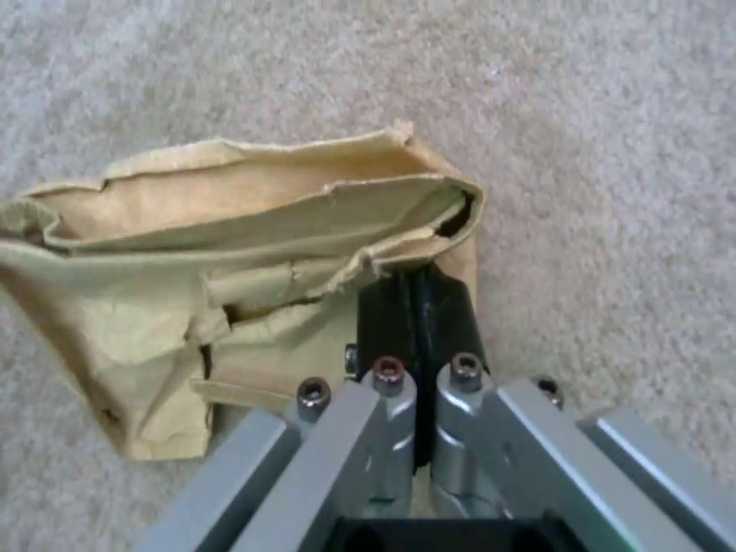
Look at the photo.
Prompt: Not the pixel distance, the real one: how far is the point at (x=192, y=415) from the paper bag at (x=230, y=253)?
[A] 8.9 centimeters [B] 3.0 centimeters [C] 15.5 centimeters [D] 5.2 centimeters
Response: D

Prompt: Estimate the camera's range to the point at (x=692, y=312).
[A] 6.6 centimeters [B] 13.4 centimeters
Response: B

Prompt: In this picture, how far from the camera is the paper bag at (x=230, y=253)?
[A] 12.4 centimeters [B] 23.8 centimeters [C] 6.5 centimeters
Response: A

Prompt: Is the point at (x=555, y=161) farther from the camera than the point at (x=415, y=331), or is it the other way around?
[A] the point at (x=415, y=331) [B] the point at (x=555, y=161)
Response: B

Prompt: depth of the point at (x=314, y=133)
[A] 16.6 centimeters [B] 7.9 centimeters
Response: A

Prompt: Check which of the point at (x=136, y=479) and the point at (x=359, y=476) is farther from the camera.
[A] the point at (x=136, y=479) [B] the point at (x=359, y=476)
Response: A

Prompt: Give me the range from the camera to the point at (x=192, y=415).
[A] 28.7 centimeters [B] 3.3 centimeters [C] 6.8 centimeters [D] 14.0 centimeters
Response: D

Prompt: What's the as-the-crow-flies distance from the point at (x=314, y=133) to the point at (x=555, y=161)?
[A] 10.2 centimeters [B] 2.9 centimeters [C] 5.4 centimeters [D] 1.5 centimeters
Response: A

